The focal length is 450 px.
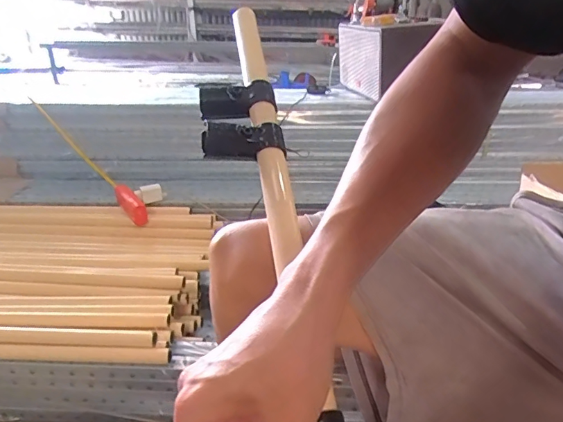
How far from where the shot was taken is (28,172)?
1.467 m

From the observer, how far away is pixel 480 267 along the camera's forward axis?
0.354 meters

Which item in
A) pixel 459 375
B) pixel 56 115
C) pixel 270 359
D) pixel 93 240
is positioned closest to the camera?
pixel 270 359

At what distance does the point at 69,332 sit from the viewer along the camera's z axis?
32.08 inches

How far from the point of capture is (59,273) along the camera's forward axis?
982 mm

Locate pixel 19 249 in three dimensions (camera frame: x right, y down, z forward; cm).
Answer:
(-64.5, 9.6, 114.8)

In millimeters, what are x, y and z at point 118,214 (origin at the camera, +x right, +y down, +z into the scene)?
(-454, 12, 1292)

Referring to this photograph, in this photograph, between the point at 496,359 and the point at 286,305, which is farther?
the point at 496,359

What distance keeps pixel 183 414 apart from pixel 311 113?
1.237 meters

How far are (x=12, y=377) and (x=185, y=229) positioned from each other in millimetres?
549

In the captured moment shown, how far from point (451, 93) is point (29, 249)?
3.689ft

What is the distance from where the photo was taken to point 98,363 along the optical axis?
30.80 inches

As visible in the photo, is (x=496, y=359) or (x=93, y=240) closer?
(x=496, y=359)

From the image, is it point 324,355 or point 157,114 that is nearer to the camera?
point 324,355

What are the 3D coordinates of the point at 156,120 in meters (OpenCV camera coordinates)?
(-0.373, -0.270, 1.398)

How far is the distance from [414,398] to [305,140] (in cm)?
109.2

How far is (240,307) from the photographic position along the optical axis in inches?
16.82

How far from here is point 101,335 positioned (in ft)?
2.638

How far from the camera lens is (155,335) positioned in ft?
2.593

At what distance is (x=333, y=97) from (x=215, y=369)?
1316 mm

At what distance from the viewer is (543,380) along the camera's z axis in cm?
31.3

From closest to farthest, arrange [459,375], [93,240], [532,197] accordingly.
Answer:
1. [459,375]
2. [532,197]
3. [93,240]

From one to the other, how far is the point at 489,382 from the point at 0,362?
0.808 metres
